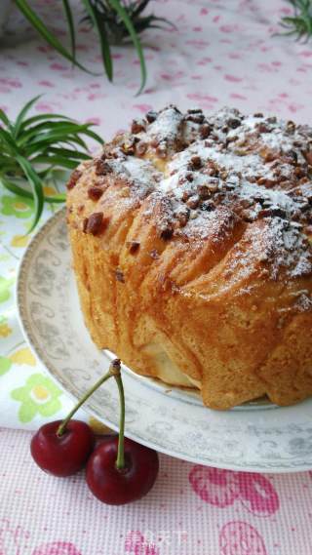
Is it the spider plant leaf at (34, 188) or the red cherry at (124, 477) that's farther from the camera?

the spider plant leaf

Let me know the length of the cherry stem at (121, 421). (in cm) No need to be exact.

4 centimeters

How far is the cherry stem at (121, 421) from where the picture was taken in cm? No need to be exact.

32 centimeters

